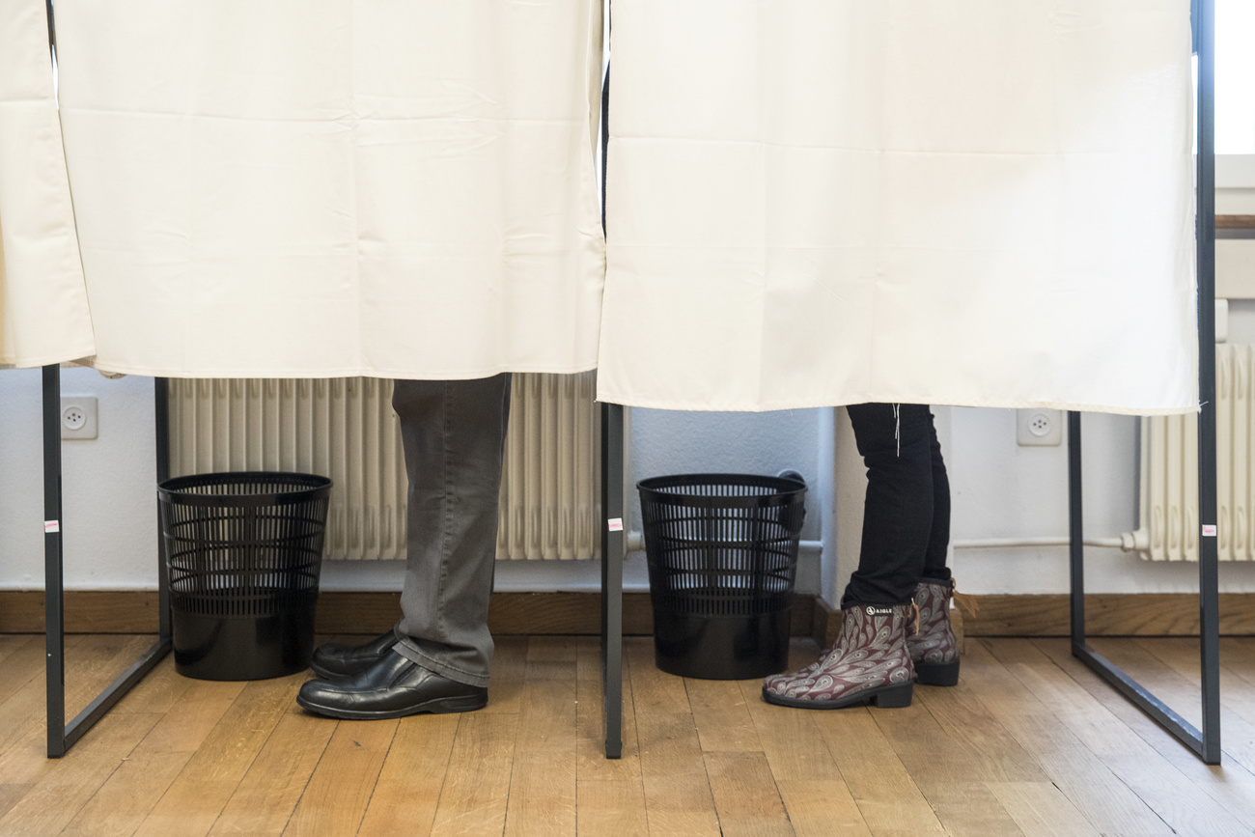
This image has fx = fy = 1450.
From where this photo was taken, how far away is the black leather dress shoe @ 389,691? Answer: 206.8 cm
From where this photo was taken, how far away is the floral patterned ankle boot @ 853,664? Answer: 213.4 cm
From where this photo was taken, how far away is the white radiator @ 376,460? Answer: 246.0 cm
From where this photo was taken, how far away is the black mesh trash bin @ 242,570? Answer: 222.1 cm
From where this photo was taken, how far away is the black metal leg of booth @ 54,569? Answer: 196.0 cm
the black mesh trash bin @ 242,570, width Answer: 23.2 cm
